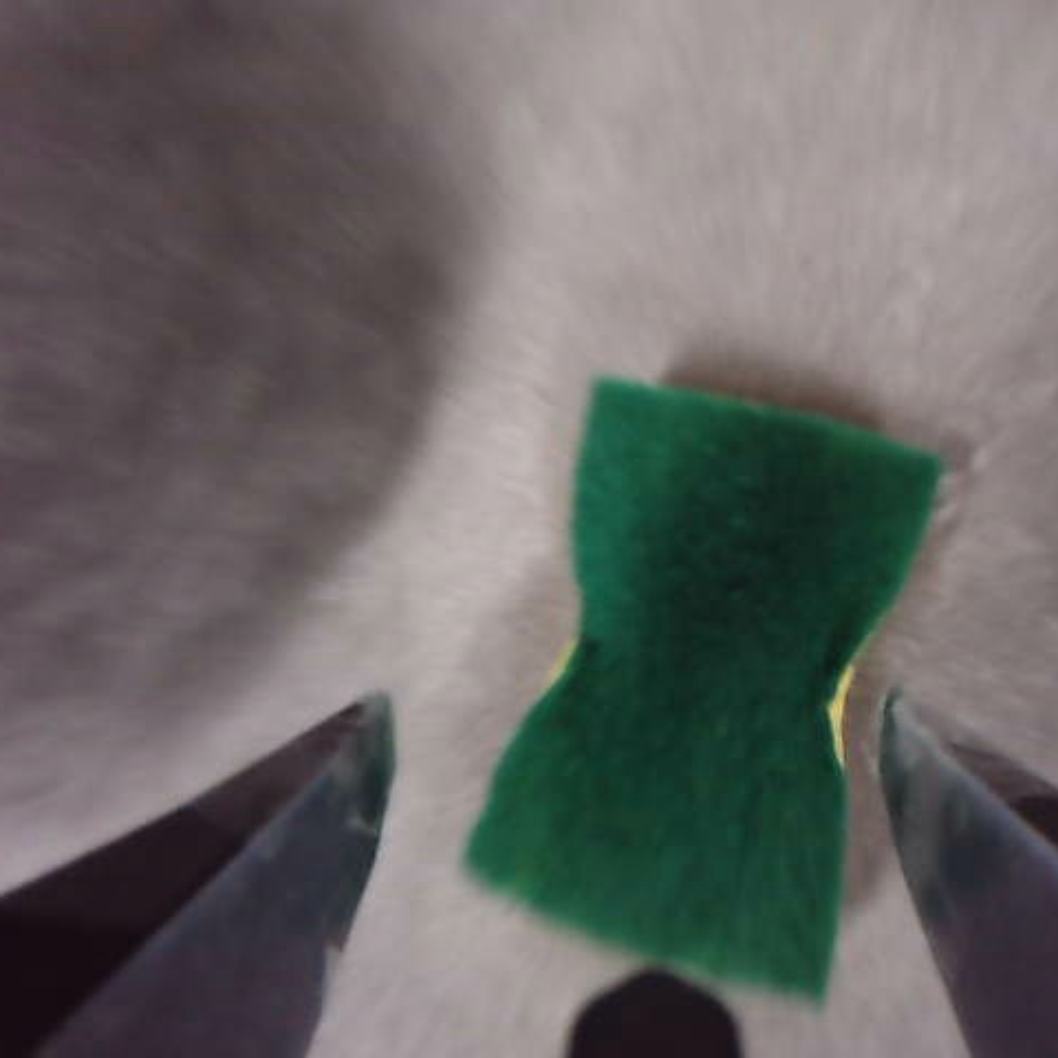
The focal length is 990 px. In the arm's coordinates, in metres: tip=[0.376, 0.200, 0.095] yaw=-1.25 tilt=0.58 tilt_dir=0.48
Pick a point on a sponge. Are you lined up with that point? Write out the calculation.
Sponge: pixel (668, 805)
Spot straight below the gripper: (664, 719)
Offset right in the image ≈ 0.000 m
Offset up in the image ≈ -0.016 m
Image right, in the arm's axes = (cos(yaw), sin(yaw)) = (cos(-1.25), sin(-1.25)) = (0.315, -0.949)
Image up, in the arm's axes = (-sin(yaw), cos(yaw)) = (0.949, 0.315)
Move = offset right × image right + offset up × image up = 0.000 × (0.315, -0.949) + (-0.016) × (0.949, 0.315) = (-0.015, -0.005) m
Target = tip + move = (0.376, 0.200) + (-0.015, -0.005) = (0.361, 0.195) m
Distance to move = √((-0.015)² + (-0.005)²) = 0.016 m
Lined up (within 0.02 m)? 0.016 < 0.02, so yes
